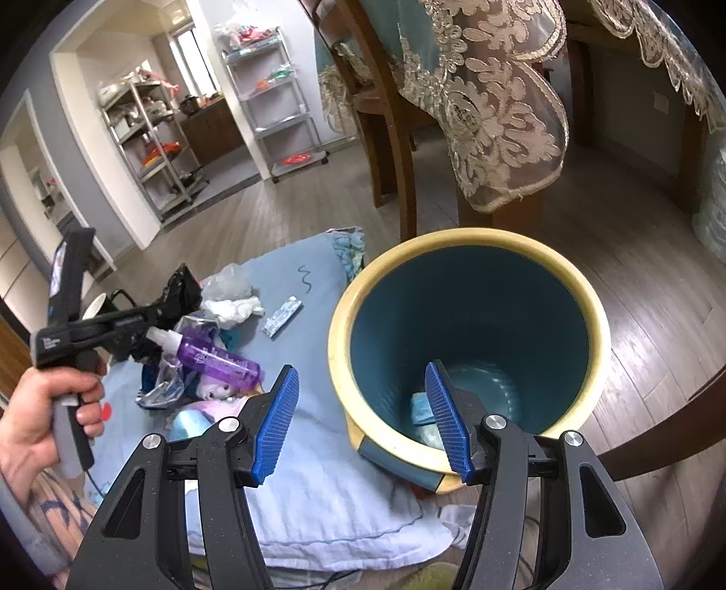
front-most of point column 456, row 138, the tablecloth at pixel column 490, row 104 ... tablecloth at pixel column 490, row 104
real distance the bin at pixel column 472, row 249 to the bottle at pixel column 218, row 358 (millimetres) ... 299
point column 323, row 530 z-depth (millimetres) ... 160
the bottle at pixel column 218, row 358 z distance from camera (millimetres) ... 245
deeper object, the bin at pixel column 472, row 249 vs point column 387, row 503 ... bin at pixel column 472, row 249
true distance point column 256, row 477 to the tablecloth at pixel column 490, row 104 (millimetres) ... 310
